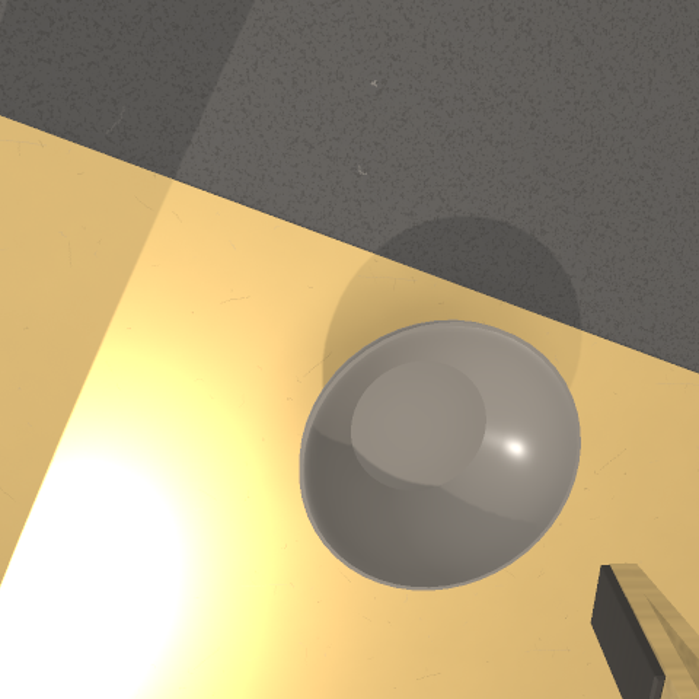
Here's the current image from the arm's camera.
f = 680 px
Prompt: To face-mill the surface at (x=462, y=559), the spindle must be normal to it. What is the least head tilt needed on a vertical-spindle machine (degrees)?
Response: 69

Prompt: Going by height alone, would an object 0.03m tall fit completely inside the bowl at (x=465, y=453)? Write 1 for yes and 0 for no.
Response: 1

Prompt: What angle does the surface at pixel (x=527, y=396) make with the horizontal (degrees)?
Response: 52

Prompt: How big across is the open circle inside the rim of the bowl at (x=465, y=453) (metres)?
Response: 0.13

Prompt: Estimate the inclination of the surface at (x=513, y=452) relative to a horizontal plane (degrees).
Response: 46

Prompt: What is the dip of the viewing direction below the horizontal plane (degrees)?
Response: 72

